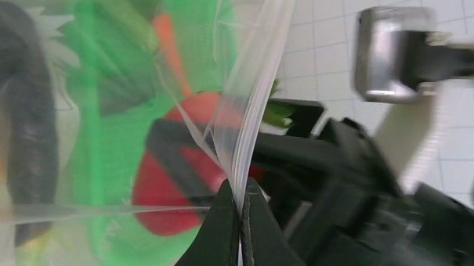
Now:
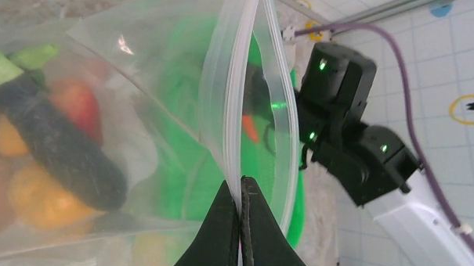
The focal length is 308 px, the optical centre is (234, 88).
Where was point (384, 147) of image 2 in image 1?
moved
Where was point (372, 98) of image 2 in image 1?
[301, 51]
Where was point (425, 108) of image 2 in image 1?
[351, 61]
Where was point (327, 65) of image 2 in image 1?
moved
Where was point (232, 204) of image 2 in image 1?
on the gripper
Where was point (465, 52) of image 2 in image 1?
[389, 6]
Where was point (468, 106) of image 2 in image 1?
hidden
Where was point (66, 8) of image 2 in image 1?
out of view
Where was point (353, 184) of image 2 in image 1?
moved
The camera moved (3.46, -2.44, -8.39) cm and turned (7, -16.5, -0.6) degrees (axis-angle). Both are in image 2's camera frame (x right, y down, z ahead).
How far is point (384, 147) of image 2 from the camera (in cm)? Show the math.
Match in image 1: it moved, so can't triangulate
Depth ≈ 31.6 cm
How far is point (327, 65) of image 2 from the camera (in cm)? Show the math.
Match in image 1: it moved, so can't triangulate
Depth ≈ 32.6 cm
